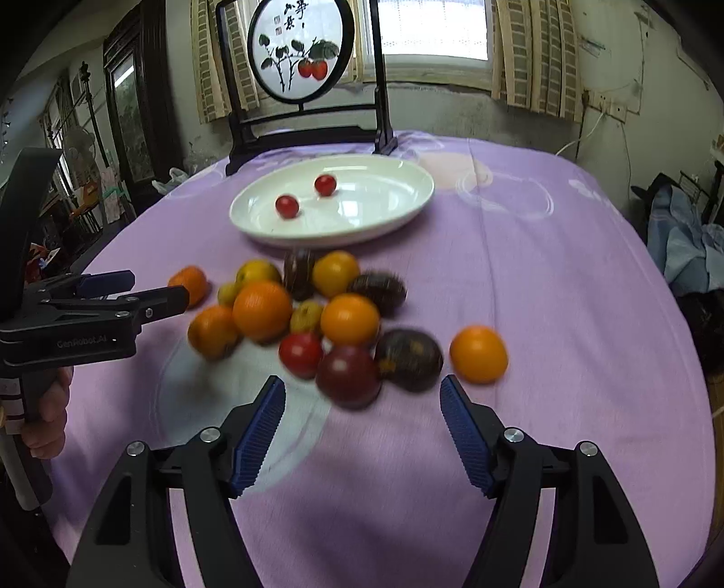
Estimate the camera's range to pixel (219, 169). About 0.543 m.
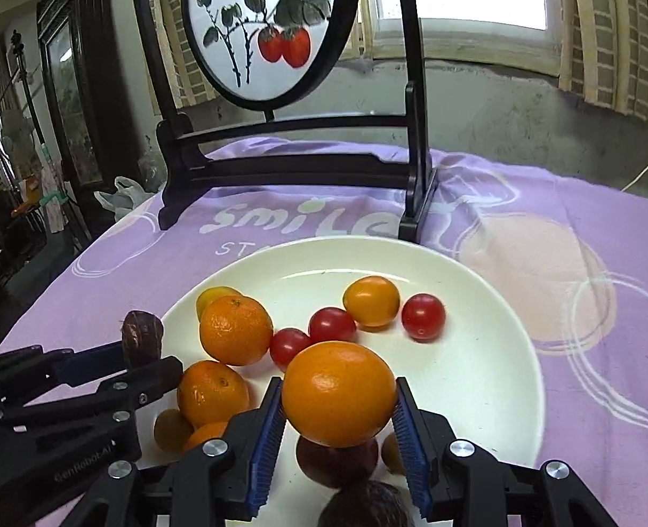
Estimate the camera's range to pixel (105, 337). About 0.267 m.
